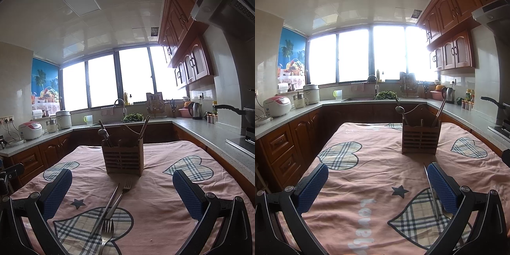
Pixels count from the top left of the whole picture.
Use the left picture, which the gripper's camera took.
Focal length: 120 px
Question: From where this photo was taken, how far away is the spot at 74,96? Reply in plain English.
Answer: The distance from the camera to the spot at 74,96 is 2.40 metres.

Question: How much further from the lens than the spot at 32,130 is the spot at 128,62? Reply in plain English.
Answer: The depth of the spot at 128,62 minus the depth of the spot at 32,130 comes out to 1.08 metres.

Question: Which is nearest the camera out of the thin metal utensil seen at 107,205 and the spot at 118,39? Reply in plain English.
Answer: Comparing the thin metal utensil seen at 107,205 and the spot at 118,39, the smaller distance from the camera belongs to the thin metal utensil seen at 107,205.

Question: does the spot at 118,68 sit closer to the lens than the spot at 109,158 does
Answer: No.

